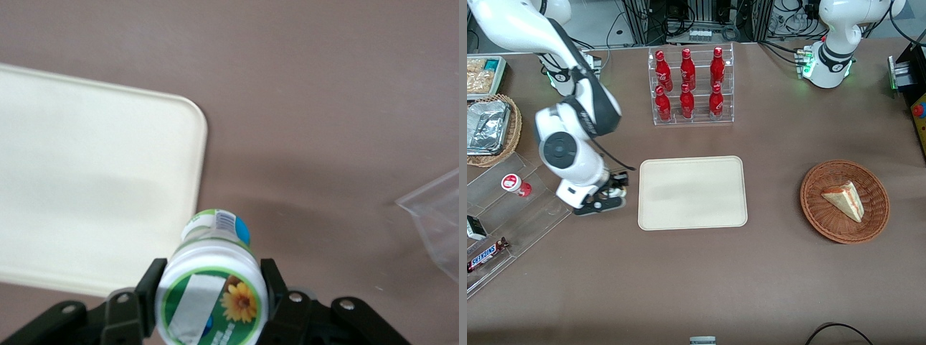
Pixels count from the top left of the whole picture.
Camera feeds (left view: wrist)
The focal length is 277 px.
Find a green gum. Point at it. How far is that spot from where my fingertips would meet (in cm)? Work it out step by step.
Where the fingertips would meet: pixel (215, 268), depth ≈ 15.5 cm
Green gum: pixel (212, 290), depth ≈ 12.6 cm
Forward = object depth − fingertip depth = 12.6 − 15.5 = -2.9 cm
Right of the fingertips ≈ 0.0 cm
Down from the fingertips ≈ 0.0 cm
Distance = √(forward² + right² + down²) = √((-2.9)² + 0.0² + 0.0²) = 2.9 cm
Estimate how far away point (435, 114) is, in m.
0.32
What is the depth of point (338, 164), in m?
0.33
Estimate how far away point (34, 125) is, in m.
0.32
